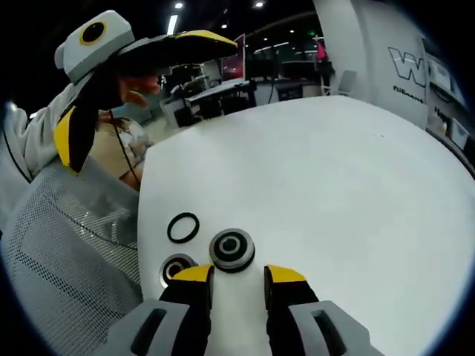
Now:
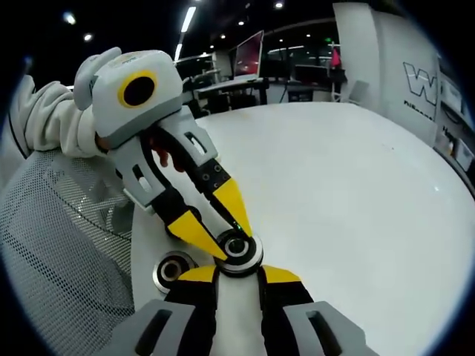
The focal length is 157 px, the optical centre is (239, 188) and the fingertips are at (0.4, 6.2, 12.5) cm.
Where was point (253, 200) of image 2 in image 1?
[246, 200]
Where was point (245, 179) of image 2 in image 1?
[238, 181]
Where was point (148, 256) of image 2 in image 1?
[154, 260]
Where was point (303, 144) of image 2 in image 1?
[292, 142]
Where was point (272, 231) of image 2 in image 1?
[265, 227]
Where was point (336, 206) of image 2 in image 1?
[326, 198]
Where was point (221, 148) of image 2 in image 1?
[215, 154]
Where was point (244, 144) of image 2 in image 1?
[236, 148]
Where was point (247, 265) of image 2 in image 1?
[239, 261]
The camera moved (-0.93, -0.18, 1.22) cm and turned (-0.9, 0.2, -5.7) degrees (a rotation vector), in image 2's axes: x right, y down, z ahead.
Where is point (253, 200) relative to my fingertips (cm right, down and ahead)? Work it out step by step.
Same point in image 1: (246, 200)
Lens distortion: small
Corrected for the turn = (246, 200) rotated by (0.9, -0.2, 5.7) degrees = (244, 198)
Shift in x = 244 − 253 = -9 px, too small to triangulate
Depth ≈ 18.6 cm
Right of the camera = (x − centre x) × depth ÷ focal length = (253 − 239) × 18.6 ÷ 157 = 1.7 cm
Down from the camera = (y − centre y) × depth ÷ focal length = (200 − 188) × 18.6 ÷ 157 = 1.4 cm
From the fingertips = (right, down, depth) − fingertips = (1.7, 1.4, 18.6) − (0.4, 6.2, 12.5) = (1.3, -4.8, 6.1) cm
Is that point where the fingertips would close? no
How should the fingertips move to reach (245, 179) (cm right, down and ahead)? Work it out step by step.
Same point in image 1: (238, 181)
Lens distortion: small
Corrected for the turn = (238, 181) rotated by (0.9, -0.2, 5.7) degrees = (238, 178)
Shift in x = 238 − 245 = -7 px, too small to triangulate
Depth ≈ 21.7 cm
Right of the camera = (x − centre x) × depth ÷ focal length = (245 − 239) × 21.7 ÷ 157 = 0.8 cm
Down from the camera = (y − centre y) × depth ÷ focal length = (179 − 188) × 21.7 ÷ 157 = -1.2 cm
From the fingertips = (right, down, depth) − fingertips = (0.8, -1.2, 21.7) − (0.4, 6.2, 12.5) = (0.4, -7.4, 9.2) cm
Is that point where the fingertips would close? no
